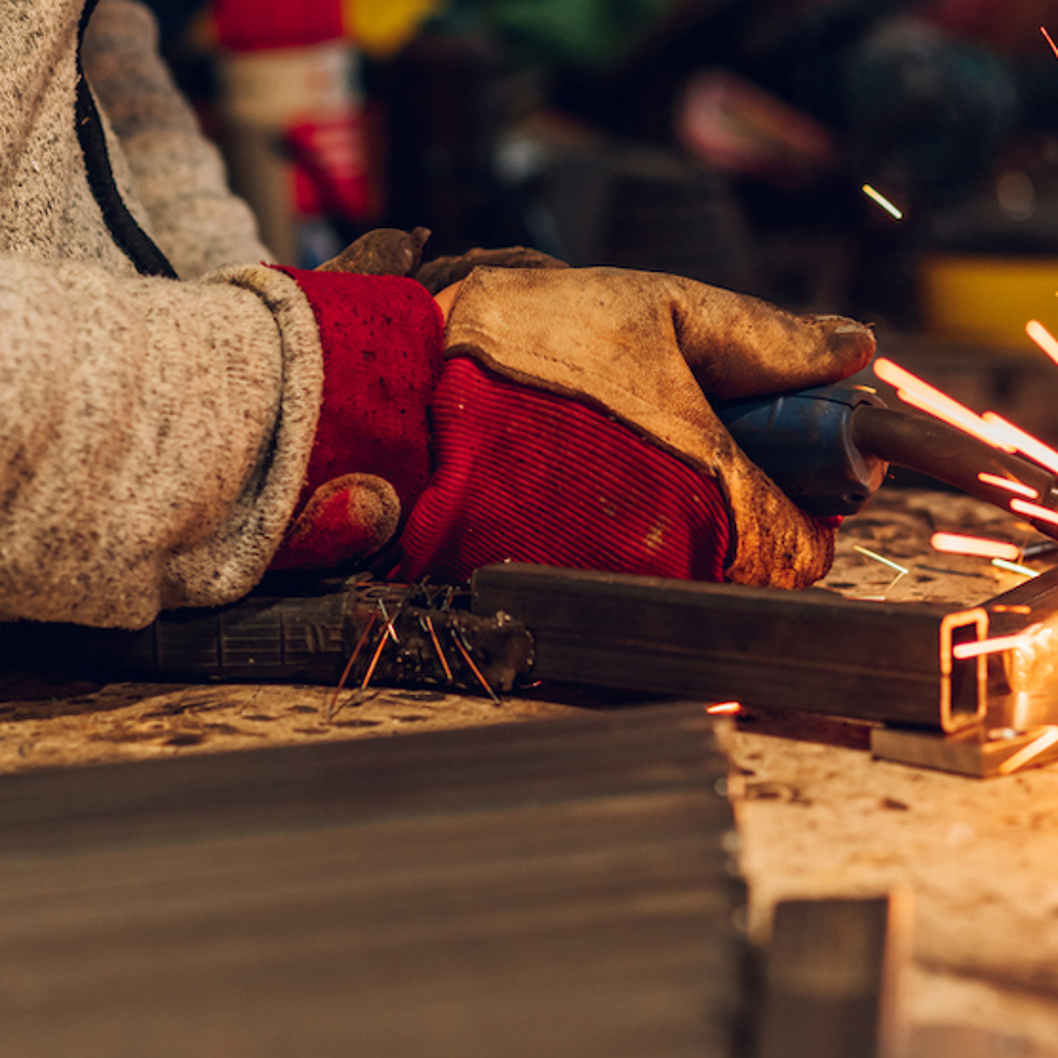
### Planning a pinch grasp on the steel square tubing at pixel (746,646): how wide is it? (in centimetres) Tell me briefly.
Best guess: 3.4 cm.

### Tell me the distance from the viewpoint to the welding torch at pixel (880,438). (in centimetres) Tell me briefly.
Somewhere near 106.3 cm.

